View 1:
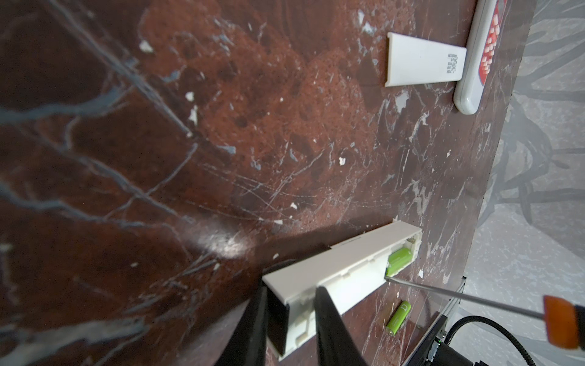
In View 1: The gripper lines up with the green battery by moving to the right.
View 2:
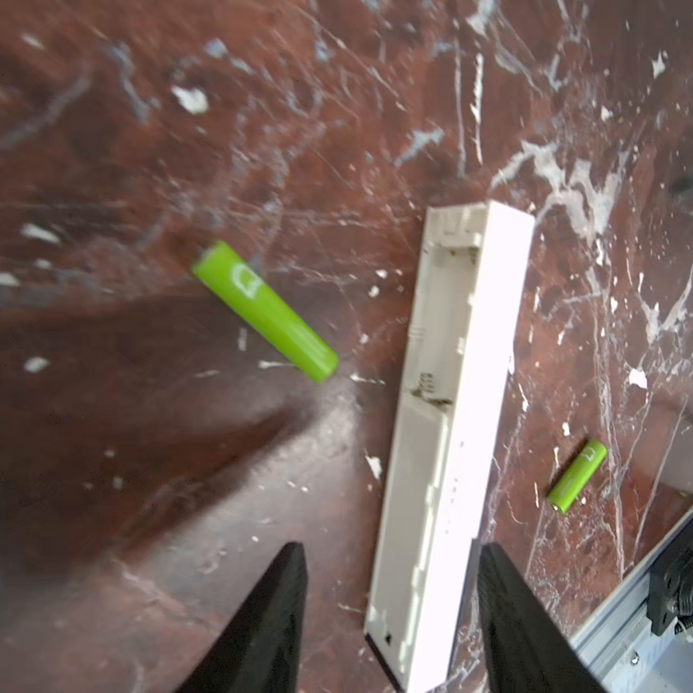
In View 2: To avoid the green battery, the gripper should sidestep right.
